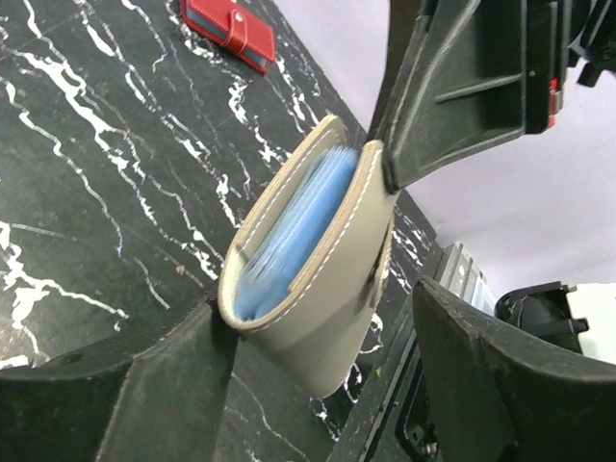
Estimate the distance between the camera and the card holder located at x=337, y=289.
[A] 0.08 m
[B] 0.18 m
[C] 0.12 m
C

Distance of the pale blue credit cards located at x=303, y=226 from the lens?
[A] 0.01 m
[B] 0.12 m
[C] 0.06 m
[D] 0.03 m
B

Is the surface at x=202, y=313 set back farther from the camera than the red wallet located at x=228, y=31?
[A] No
[B] Yes
A

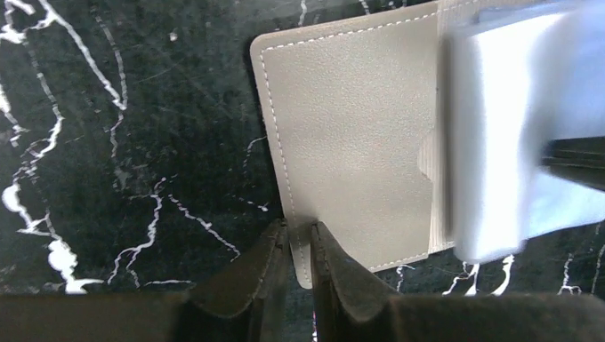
Estimate the distance between the camera and the card holder located at x=352, y=136.
[A] 0.07 m
[B] 0.14 m
B

Distance of the surface at x=193, y=66 from the lens?
[A] 0.47 m
[B] 0.06 m
[C] 0.12 m
[D] 0.23 m
C

Is the surface at x=48, y=66 set back farther from the camera than the surface at x=600, y=90?
[A] Yes
[B] No
B

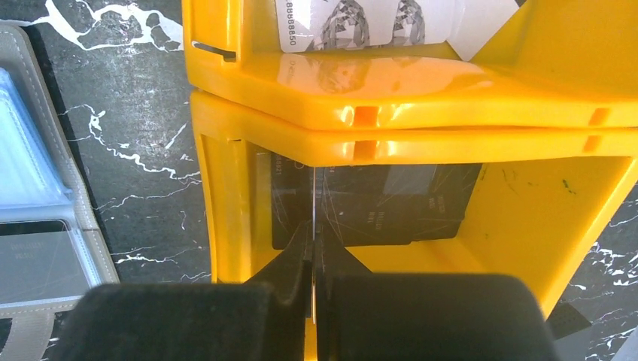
Estimate the distance between the camera and the surface at x=217, y=72.
[A] 0.11 m
[B] 0.07 m
[C] 0.18 m
[D] 0.04 m
A

Distance of the dark card located at x=391, y=207 from the lens?
[A] 0.10 m
[B] 0.21 m
B

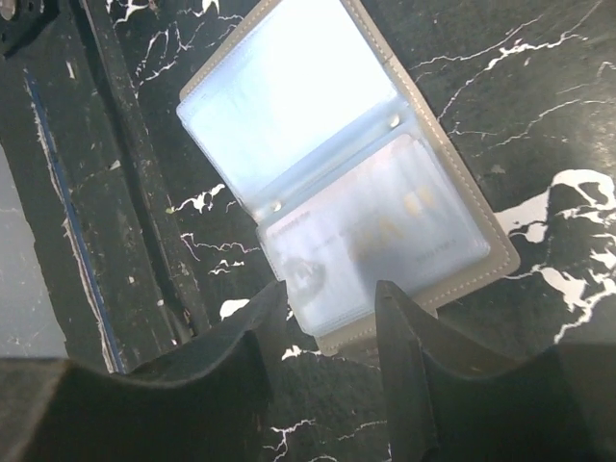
Estimate the distance between the camera and the surface at x=400, y=33.
[A] 0.05 m
[B] 0.09 m
[C] 0.18 m
[D] 0.02 m
C

Distance of the credit card located at x=379, y=231 from the lens?
[A] 0.04 m
[B] 0.11 m
[C] 0.18 m
[D] 0.07 m
C

